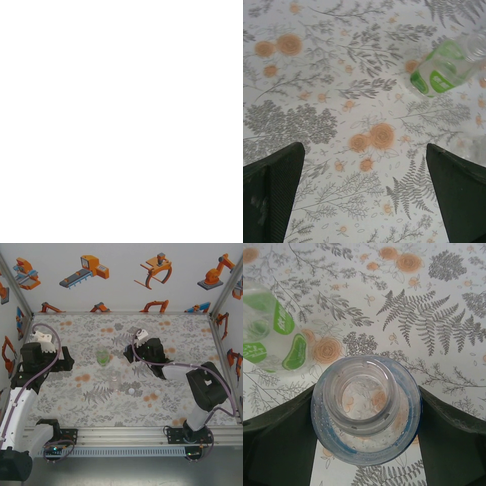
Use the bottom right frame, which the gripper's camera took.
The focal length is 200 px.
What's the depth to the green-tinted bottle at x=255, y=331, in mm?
Estimated at 174 millimeters.
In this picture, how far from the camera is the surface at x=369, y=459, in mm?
About 107 millimeters from the camera.
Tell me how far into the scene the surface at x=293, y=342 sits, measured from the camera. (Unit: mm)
The surface at x=293, y=342 sits about 218 millimeters away.
